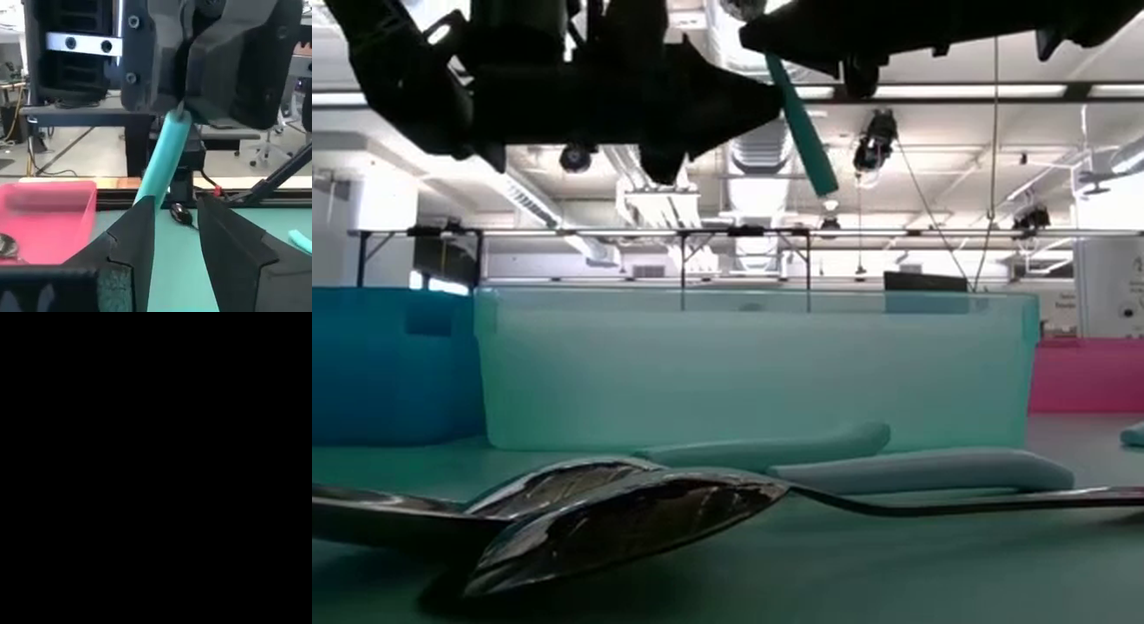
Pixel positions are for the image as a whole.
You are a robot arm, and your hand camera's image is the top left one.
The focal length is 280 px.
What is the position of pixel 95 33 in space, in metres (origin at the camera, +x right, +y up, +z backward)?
(-0.034, 0.067, -0.153)

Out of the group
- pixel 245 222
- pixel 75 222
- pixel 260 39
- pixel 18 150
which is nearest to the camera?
pixel 245 222

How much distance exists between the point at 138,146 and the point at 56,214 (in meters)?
0.44

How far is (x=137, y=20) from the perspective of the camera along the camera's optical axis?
4.89 inches

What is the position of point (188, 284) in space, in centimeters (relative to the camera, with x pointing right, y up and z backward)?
(4.3, -17.1, -37.1)

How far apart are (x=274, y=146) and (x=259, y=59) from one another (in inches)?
139.42

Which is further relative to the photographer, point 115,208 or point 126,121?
point 126,121

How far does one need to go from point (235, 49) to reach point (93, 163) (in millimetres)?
3275

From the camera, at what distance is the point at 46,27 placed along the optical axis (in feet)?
0.49

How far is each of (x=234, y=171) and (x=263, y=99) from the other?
2978 millimetres

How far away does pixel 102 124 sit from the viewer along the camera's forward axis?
92.0 cm

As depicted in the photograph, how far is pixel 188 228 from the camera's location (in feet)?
1.61

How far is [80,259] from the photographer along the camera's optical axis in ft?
0.20

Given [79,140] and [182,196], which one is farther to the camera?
[79,140]

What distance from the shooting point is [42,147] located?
377.6 centimetres

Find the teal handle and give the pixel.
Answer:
(165,151)

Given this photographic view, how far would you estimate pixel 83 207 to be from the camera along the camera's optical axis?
1.787ft

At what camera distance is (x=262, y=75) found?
118 millimetres
